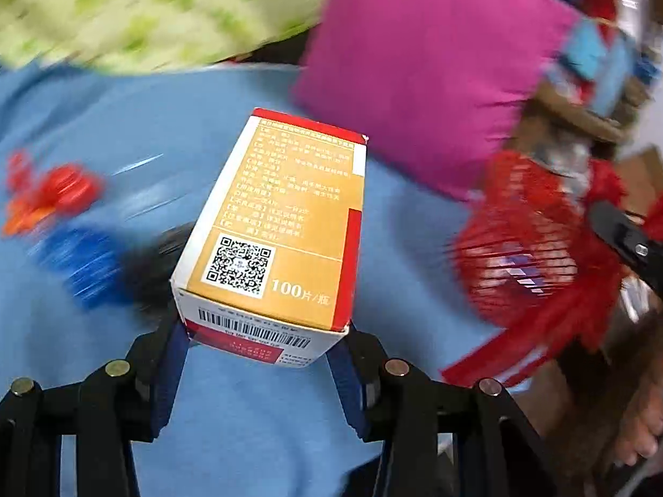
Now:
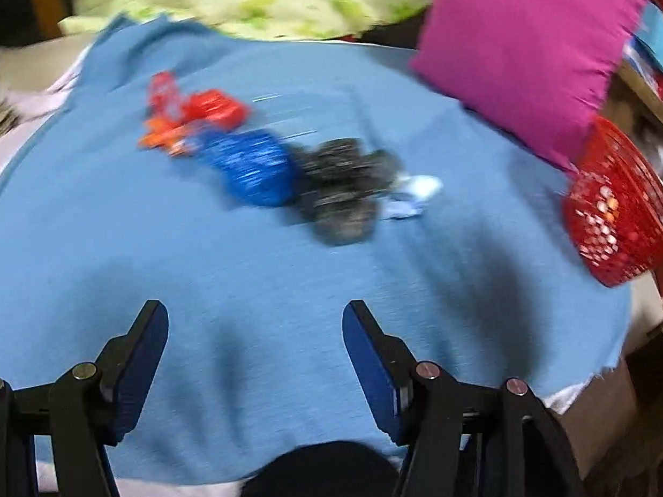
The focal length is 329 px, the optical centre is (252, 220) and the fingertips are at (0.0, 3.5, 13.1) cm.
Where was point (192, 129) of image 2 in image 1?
[46, 215]
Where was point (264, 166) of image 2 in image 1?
[97, 278]
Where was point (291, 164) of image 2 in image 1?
[127, 269]
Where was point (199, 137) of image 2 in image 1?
[51, 226]
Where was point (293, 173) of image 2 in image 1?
[128, 278]
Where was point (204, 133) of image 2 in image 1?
[56, 220]
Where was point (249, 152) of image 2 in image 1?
[83, 263]
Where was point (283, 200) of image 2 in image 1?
[123, 303]
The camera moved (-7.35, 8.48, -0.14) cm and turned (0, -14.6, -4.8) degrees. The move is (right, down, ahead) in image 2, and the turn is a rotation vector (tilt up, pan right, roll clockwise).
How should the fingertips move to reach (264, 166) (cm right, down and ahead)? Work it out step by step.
In image 1: (97, 278)
Lens distortion: significant, but it mostly cancels in the depth
With the camera's turn undone = (97, 278) rotated by (0, 14.6, 4.8) degrees = (186, 265)
Disparity in y = 265 - 166 = 99 px
Pixels from centre = 265 - 220 = 45 px
Depth = (focal length × move down - pixels from centre × move ahead) / disparity = (329 × 8.48 - 45 × (-0.14)) / 99 = (2789.92 - (-6.3)) / 99 = 2796.22 / 99 = 28.2 cm
Right of the camera ≈ 1.0 cm
Down from the camera ≈ -4.8 cm
Offset = (right, down, depth) - fingertips = (1.0, -4.8, 28.2) - (0.0, 3.5, 13.1) = (1.0, -8.3, 15.1) cm
Between the fingers? no
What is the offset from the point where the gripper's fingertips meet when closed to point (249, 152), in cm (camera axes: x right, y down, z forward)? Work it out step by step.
In image 1: (83, 263)
Lens distortion: significant, but it mostly cancels in the depth
With the camera's turn undone = (83, 263) rotated by (0, 14.6, 4.8) degrees = (176, 249)
Disparity in y = 249 - 152 = 97 px
Pixels from centre = 249 - 220 = 29 px
Depth = (focal length × move down - pixels from centre × move ahead) / disparity = (329 × 8.48 - 29 × (-0.14)) / 97 = (2789.92 - (-4.06)) / 97 = 2793.98 / 97 = 28.8 cm
Right of the camera = (x - centre x) × depth / focal length = (249 - 252) × 28.8 / 329 = -0.3 cm
Down from the camera = (y - centre y) × depth / focal length = (152 - 220) × 28.8 / 329 = -6.0 cm
Offset = (right, down, depth) - fingertips = (-0.3, -6.0, 28.8) - (0.0, 3.5, 13.1) = (-0.3, -9.5, 15.7) cm
Between the fingers? no
